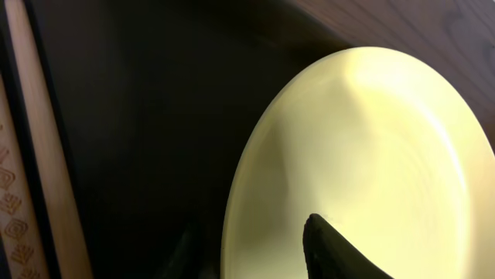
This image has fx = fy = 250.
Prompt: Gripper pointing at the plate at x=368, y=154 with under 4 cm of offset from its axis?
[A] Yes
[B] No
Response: [B]

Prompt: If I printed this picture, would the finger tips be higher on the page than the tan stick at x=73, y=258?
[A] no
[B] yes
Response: [B]

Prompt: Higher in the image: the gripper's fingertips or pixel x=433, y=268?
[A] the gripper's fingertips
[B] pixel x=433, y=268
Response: [A]

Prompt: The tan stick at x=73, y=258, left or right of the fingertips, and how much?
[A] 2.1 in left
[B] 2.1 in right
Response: [A]

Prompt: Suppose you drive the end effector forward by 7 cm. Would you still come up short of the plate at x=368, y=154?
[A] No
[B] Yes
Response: [A]

